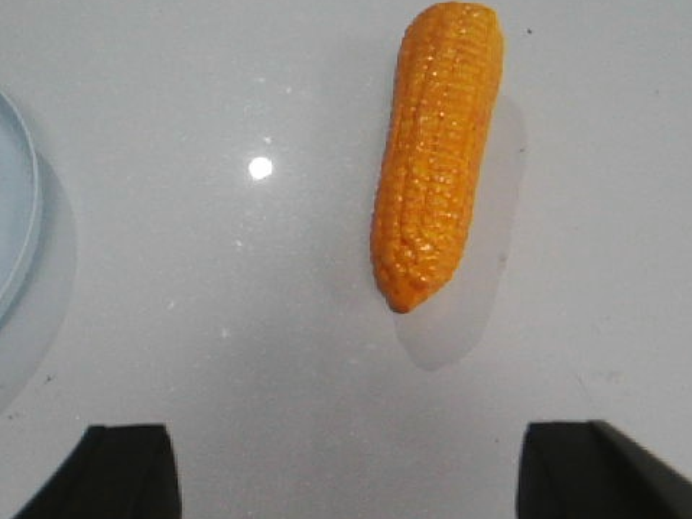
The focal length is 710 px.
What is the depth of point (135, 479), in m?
0.094
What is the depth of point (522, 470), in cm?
10.9
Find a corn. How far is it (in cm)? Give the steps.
Pixel: (437, 151)
Endpoints: (411, 310), (460, 2)
Size in the image = √((460 − 411)² + (310 − 2)²) = 312 px
Actual size ≈ 13.0 cm
Distance from the camera = focal length × actual size ÷ size in the image = 710 × 13.0 ÷ 312 = 29.6 cm
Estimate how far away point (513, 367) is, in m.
0.283
